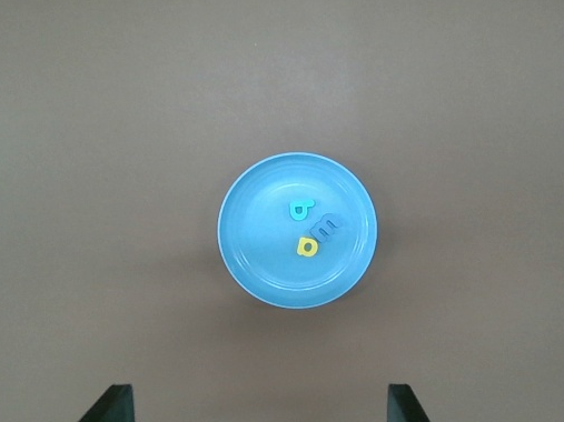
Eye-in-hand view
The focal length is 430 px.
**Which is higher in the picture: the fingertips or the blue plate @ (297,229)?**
The blue plate @ (297,229).

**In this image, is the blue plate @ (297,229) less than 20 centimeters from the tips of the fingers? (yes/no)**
No.

